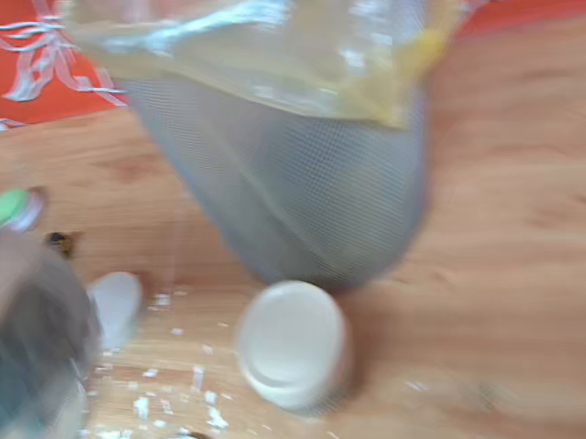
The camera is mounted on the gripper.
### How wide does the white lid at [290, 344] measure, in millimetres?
My estimate is 81 mm.

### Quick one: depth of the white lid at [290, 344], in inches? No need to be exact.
Around 13 in.

